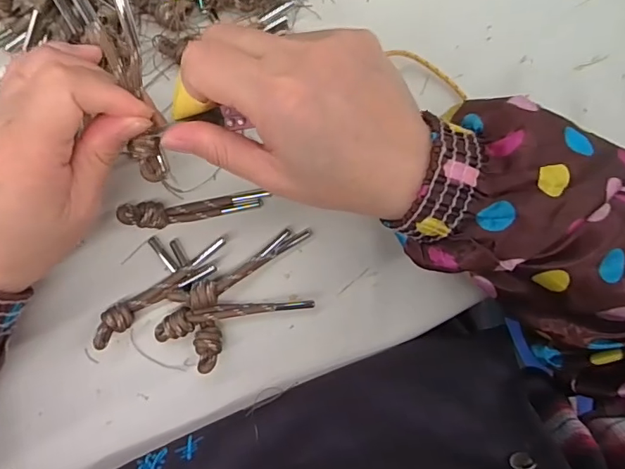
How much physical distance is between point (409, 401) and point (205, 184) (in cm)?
17.5

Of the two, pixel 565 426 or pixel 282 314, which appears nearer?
pixel 565 426

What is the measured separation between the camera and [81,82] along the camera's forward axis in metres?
0.190

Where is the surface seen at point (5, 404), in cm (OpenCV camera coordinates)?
(-18.2, 10.1, 28.6)

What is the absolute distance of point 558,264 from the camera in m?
0.236

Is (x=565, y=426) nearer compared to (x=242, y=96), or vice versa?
(x=242, y=96)

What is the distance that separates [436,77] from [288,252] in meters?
0.146

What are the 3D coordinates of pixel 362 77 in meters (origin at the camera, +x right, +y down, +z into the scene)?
(0.021, -0.066, 0.203)

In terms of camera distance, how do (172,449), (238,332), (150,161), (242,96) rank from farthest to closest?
(238,332), (172,449), (150,161), (242,96)

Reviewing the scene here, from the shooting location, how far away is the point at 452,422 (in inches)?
10.25

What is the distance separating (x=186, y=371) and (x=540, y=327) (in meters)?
0.211

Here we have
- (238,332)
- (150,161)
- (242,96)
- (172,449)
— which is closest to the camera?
(242,96)

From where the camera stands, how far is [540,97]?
0.321m

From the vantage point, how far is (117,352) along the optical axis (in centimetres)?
29.1

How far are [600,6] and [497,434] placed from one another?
0.923ft

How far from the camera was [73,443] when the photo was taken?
0.953 ft

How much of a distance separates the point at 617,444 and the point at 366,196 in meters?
0.181

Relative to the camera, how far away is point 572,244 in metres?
0.238

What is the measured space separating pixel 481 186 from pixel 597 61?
184 millimetres

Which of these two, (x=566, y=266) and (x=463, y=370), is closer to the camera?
(x=566, y=266)

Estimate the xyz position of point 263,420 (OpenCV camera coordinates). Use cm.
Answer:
(-2.8, 10.5, 27.3)

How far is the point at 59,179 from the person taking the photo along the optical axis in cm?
20.3

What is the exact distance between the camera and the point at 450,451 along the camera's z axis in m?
0.245
